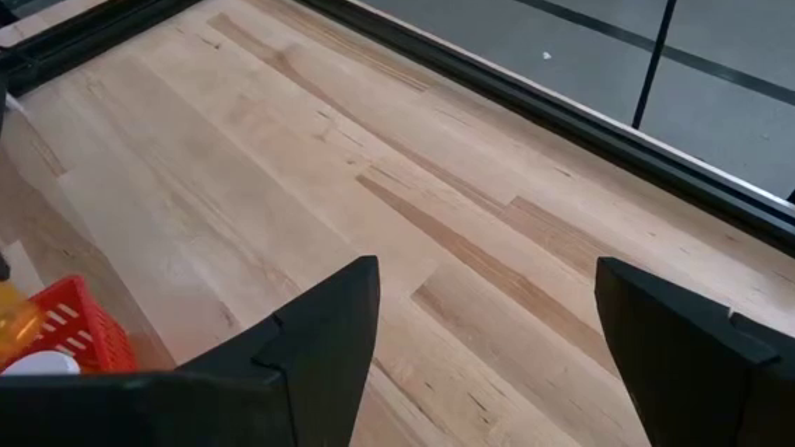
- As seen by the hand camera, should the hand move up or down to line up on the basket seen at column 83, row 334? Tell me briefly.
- Needs to go down.
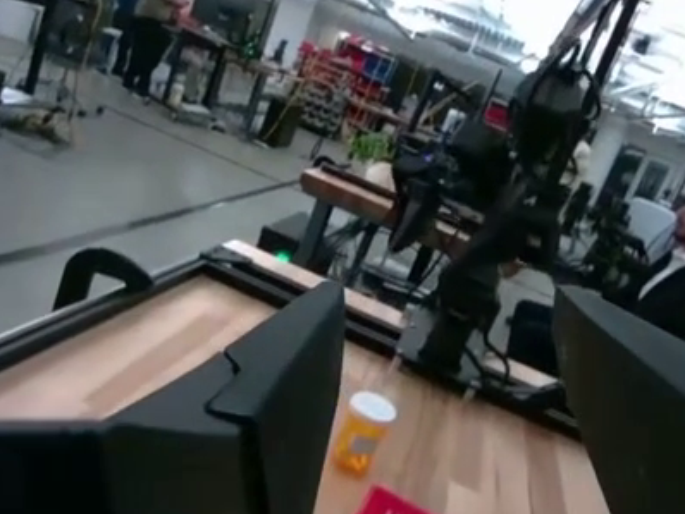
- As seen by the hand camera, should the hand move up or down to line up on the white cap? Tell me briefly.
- Needs to go down.
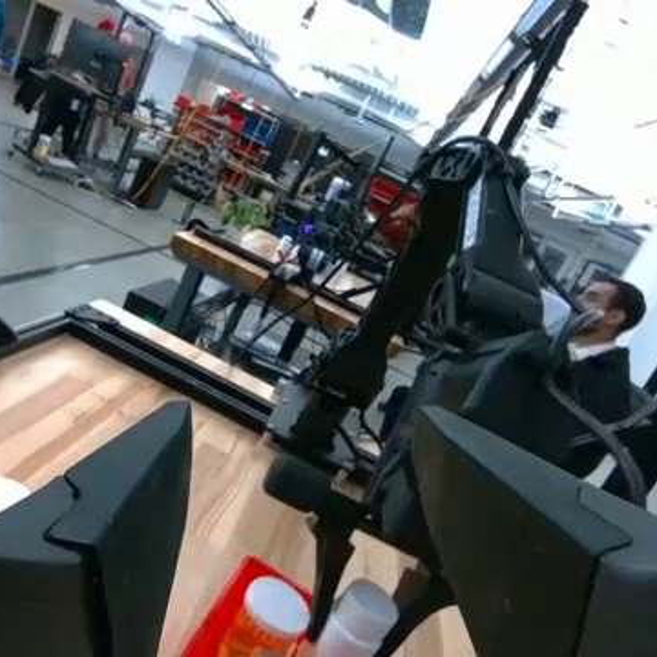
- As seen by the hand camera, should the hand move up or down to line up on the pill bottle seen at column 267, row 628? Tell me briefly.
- Needs to go down.
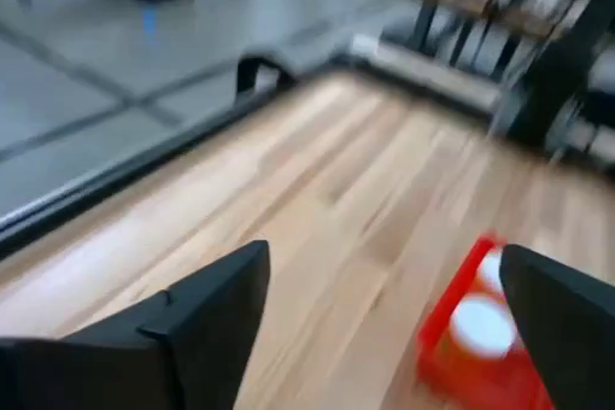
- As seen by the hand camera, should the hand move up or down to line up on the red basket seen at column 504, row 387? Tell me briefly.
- Needs to go down.
